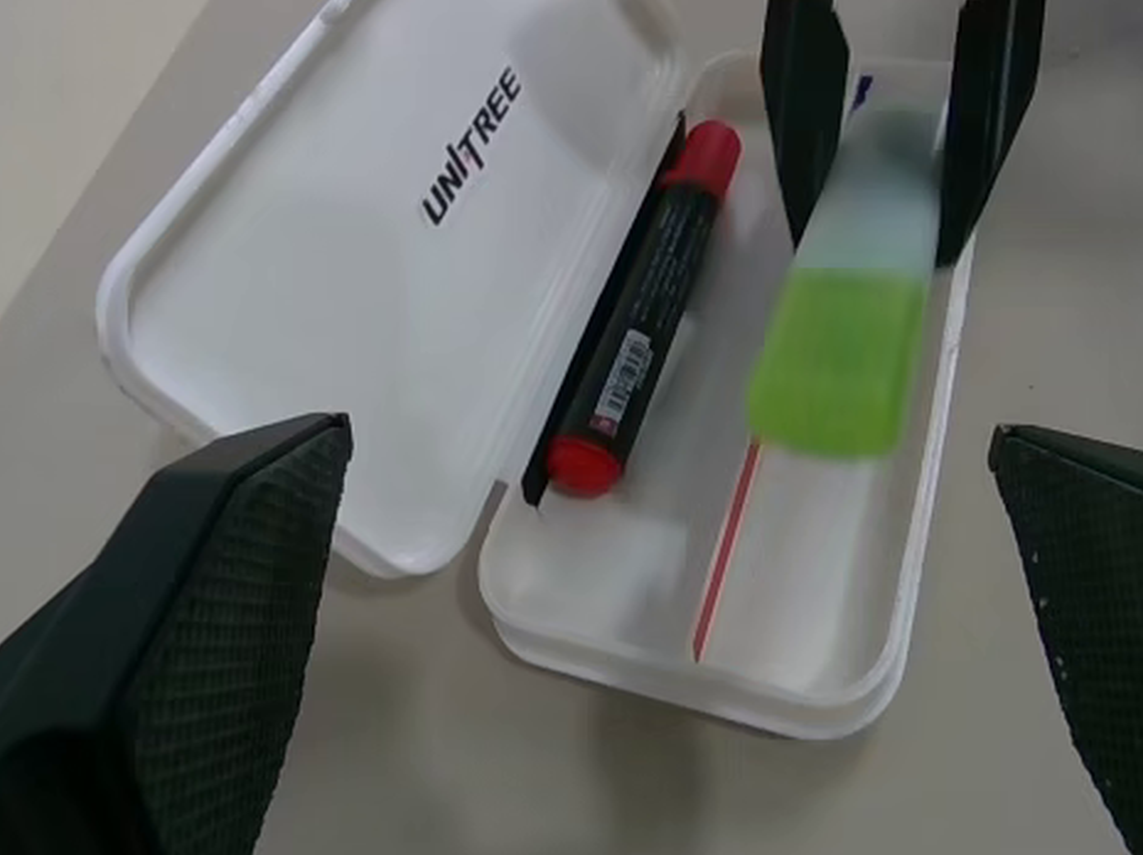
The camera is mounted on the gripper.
I'd like to know the width of the light green marker at (839, 359). -> around 2.5 centimetres
As seen in the photo, which lies farther from the camera: the light green marker at (839, 359) or the red marker at (588, 453)? -> the red marker
